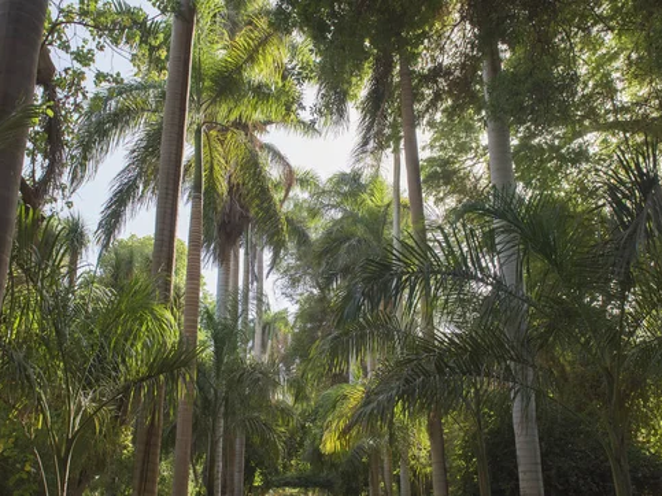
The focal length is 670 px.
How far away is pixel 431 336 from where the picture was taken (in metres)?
7.38

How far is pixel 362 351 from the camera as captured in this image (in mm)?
9413

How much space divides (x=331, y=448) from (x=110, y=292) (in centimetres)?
527

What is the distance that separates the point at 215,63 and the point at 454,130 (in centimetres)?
526

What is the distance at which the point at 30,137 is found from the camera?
26.2ft

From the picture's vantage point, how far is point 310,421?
25268 millimetres

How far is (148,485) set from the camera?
838cm

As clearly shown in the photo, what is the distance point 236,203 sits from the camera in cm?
2053

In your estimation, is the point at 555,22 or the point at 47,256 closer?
the point at 47,256

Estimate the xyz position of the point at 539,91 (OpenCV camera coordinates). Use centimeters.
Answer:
(310, -233, 987)

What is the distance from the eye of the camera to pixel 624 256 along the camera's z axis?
5662 millimetres

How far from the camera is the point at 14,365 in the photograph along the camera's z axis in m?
6.15

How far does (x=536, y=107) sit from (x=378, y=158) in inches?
177

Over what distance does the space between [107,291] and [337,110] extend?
679 cm

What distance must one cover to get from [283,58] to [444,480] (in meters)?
8.80

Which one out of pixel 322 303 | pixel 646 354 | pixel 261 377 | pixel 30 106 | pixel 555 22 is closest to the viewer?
pixel 30 106

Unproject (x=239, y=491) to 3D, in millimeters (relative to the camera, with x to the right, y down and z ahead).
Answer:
(-2506, 6652, 18411)

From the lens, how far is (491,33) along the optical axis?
10088 mm

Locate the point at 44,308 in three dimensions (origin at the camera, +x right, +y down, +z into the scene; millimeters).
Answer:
(-2765, 589, 6562)

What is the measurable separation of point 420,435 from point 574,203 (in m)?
8.88

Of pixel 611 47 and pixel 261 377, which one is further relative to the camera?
pixel 261 377

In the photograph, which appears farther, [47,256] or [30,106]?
[47,256]

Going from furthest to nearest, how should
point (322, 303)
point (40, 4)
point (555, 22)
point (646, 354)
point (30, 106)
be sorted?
point (322, 303), point (555, 22), point (646, 354), point (40, 4), point (30, 106)
